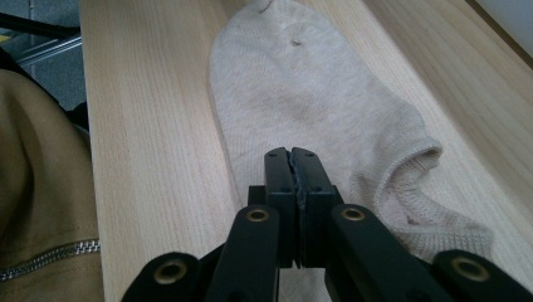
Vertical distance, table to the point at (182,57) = 0 millimeters
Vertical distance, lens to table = 123 millimeters
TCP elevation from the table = 15 millimeters
